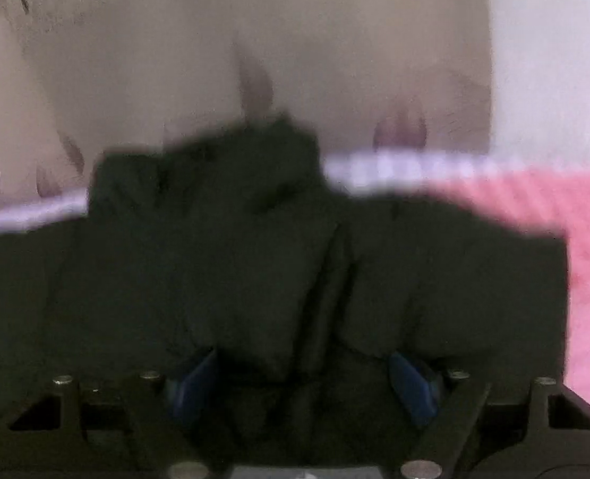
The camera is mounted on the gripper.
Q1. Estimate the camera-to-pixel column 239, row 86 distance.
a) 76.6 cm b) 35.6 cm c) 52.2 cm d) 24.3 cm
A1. b)

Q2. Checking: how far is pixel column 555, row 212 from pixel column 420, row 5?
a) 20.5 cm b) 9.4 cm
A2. a)

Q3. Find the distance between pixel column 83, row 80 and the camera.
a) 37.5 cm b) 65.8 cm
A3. a)

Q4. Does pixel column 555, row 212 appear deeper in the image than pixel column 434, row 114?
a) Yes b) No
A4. b)

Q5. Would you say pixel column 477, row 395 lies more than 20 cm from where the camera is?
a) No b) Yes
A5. a)

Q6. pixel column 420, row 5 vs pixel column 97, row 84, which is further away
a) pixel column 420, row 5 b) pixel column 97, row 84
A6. b)

